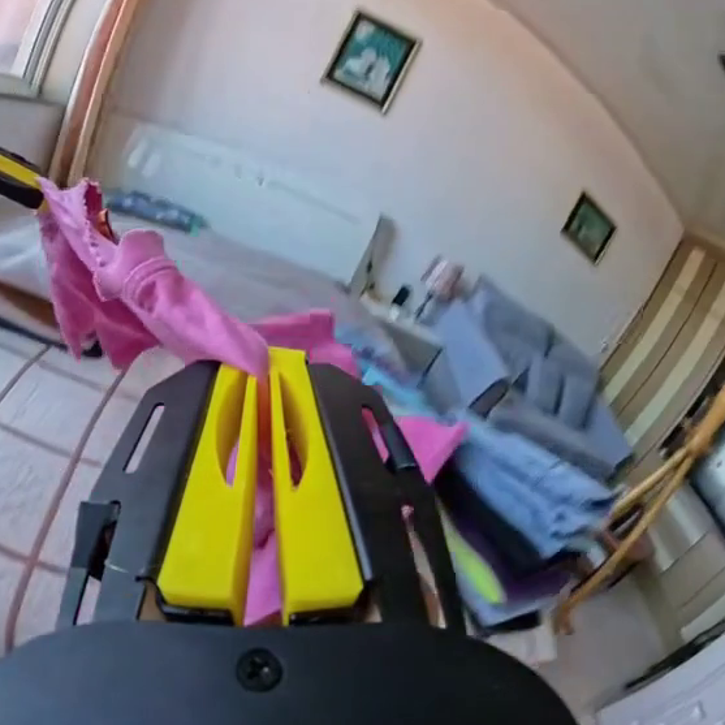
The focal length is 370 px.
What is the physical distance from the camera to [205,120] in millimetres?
1724

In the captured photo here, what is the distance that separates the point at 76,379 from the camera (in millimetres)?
534

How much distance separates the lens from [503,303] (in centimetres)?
261.4

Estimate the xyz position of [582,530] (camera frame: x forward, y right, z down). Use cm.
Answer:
(51.6, 37.4, 25.2)

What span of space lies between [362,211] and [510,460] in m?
1.97

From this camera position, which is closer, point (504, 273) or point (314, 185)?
point (314, 185)

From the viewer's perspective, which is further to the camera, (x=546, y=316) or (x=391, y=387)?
(x=546, y=316)

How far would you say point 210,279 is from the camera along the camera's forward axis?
131.6 centimetres

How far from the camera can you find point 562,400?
302.3 centimetres

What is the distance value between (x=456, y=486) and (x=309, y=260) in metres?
1.88

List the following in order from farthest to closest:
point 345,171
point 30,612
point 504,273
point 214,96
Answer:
point 504,273, point 345,171, point 214,96, point 30,612

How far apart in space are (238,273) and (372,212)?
3.604 ft

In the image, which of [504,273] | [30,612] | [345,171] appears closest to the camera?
[30,612]

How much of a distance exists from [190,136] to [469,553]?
7.572ft

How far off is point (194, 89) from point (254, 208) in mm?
813

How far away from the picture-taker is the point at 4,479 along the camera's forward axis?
30.5 cm

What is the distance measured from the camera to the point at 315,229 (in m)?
2.20

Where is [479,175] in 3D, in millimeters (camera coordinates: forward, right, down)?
(2299, 835, -1239)

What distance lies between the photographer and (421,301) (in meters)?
2.64

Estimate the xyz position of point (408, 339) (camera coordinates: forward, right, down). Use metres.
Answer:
(2.344, 0.291, -0.149)

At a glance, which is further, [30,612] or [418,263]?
[418,263]

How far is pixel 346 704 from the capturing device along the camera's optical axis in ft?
0.12

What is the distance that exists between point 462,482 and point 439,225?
2.10 meters
